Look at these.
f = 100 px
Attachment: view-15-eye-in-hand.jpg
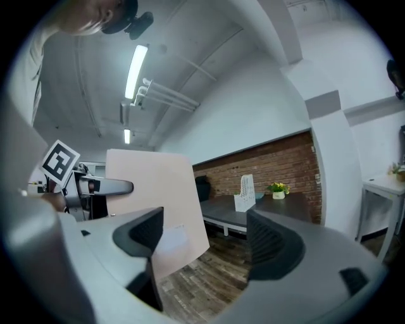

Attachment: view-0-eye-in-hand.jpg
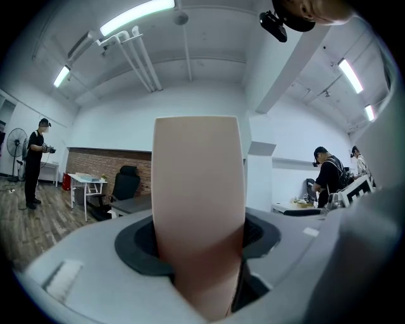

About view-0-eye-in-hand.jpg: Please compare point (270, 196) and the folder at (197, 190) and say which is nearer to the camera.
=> folder at (197, 190)
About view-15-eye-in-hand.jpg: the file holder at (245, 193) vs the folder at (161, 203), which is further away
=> file holder
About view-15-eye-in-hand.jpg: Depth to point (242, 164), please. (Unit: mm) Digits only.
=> 1406
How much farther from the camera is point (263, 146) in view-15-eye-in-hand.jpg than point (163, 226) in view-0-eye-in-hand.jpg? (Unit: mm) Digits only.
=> 1109
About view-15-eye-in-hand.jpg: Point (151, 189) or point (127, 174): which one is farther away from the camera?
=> point (151, 189)
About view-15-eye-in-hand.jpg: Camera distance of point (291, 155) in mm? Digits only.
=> 900
